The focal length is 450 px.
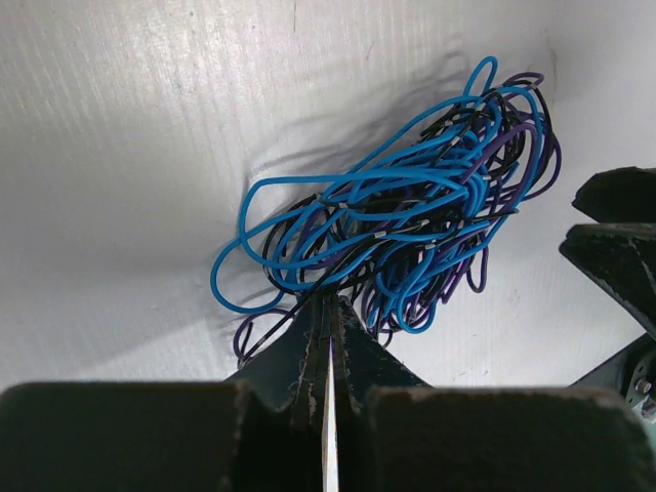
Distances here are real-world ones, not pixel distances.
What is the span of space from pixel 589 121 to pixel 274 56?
161mm

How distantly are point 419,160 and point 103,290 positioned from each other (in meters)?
0.107

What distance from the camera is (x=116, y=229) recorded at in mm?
123

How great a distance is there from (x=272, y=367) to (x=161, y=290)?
0.067 m

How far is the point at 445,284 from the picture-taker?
6.59 inches

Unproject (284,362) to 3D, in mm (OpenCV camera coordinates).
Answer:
(-9, 23, 87)

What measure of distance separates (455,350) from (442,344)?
13 millimetres

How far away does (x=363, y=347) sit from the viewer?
9.6 centimetres

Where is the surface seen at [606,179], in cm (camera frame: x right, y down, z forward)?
(10.2, -2.4, 16.1)

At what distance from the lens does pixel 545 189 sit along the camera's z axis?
0.681ft

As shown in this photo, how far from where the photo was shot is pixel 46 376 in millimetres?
130

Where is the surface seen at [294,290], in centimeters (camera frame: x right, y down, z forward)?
(-1.1, 1.5, 15.3)

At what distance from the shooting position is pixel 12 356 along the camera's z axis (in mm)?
123

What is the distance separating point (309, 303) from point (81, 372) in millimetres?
72

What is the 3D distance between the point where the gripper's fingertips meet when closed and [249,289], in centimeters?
2.8

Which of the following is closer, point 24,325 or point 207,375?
point 24,325

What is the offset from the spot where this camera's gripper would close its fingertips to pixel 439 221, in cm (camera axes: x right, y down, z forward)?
(3.7, -2.8, 0.1)

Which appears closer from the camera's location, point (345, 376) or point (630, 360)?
point (345, 376)

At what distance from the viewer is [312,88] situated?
13.5cm

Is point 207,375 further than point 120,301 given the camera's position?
Yes

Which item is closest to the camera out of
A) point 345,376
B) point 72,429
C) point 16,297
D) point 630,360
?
point 72,429

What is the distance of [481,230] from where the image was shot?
163 millimetres

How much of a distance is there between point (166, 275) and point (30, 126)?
0.052 m

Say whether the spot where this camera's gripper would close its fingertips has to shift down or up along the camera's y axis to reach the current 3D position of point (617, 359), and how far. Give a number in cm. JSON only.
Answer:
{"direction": "down", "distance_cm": 7.0}

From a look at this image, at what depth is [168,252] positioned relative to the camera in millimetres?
133

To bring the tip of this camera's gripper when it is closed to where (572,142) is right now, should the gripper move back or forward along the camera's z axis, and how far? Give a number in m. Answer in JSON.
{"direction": "forward", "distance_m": 0.059}

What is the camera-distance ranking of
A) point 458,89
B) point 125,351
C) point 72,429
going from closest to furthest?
point 72,429 → point 125,351 → point 458,89
